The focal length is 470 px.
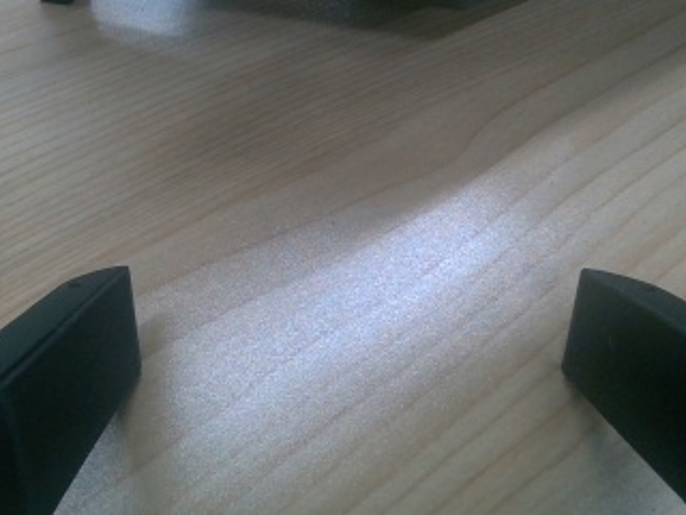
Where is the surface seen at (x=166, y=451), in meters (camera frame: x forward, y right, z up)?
(0.112, -0.044, -0.048)

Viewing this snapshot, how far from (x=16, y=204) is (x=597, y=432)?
0.184 metres

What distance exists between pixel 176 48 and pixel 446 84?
0.363 feet

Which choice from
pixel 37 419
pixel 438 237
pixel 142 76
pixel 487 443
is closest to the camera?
pixel 37 419

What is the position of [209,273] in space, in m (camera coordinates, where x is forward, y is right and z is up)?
(0.137, -0.040, -0.005)

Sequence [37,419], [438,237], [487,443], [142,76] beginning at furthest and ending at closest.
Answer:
[142,76]
[438,237]
[487,443]
[37,419]

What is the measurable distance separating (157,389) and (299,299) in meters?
0.045

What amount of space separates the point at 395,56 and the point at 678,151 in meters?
0.107

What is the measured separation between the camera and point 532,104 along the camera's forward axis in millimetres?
178

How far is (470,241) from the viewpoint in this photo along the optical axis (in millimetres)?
146

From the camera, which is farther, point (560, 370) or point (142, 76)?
point (142, 76)

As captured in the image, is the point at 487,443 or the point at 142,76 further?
the point at 142,76

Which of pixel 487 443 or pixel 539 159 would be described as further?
pixel 539 159

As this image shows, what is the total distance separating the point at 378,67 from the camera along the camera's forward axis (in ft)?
0.609

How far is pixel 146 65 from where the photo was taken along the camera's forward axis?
182 mm

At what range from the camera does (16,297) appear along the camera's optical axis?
130 mm

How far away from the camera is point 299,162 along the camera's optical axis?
0.524 feet

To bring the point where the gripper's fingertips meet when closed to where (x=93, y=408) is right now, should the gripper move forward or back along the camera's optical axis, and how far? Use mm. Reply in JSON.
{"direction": "back", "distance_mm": 37}

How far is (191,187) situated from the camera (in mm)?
153

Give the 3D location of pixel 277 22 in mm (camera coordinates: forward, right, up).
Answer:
(198, -28, 101)

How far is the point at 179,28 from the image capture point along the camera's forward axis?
19.4cm

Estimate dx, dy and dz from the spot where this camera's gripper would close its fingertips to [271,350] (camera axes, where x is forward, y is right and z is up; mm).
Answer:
(12, -21, -18)

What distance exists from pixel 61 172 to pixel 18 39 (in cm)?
8.3

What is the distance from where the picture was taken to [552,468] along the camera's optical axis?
11.5cm

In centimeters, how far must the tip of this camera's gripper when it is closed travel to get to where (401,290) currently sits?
2.8

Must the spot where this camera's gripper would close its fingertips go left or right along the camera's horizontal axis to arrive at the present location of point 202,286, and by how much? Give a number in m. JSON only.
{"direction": "left", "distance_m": 0.043}

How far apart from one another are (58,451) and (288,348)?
6.6 centimetres
